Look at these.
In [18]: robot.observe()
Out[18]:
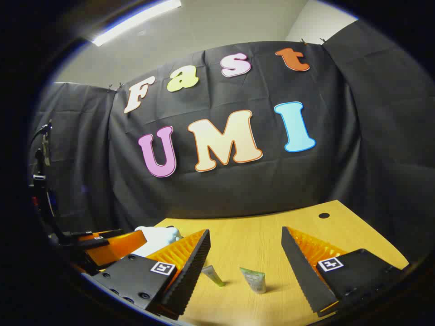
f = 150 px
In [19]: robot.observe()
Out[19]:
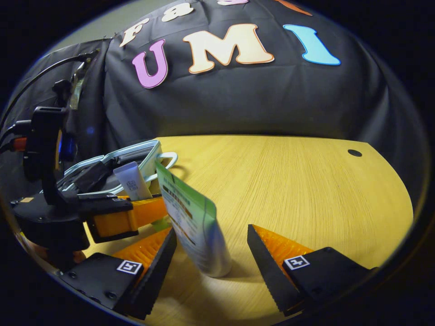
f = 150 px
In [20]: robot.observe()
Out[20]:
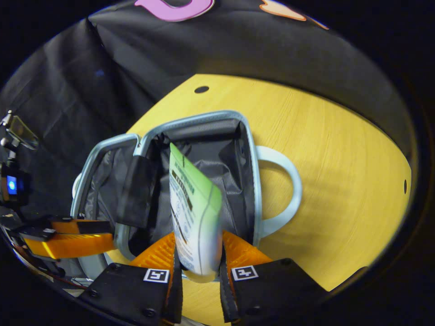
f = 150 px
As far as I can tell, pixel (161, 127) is 299 millimetres from the camera.
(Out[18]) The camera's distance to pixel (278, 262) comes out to 345 millimetres.
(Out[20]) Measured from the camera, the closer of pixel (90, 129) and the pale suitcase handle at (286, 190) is the pale suitcase handle at (286, 190).
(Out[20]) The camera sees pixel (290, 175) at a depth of 222 millimetres.
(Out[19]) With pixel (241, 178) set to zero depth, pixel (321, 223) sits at -159 millimetres.
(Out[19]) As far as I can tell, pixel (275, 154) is 392 millimetres from the camera.
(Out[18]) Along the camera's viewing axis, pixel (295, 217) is 598 millimetres out.
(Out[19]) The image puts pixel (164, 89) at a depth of 623 millimetres.
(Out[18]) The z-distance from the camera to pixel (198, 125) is 798 millimetres.
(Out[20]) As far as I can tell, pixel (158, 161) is 303 millimetres from the camera.
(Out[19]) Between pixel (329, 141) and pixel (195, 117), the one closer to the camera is pixel (329, 141).
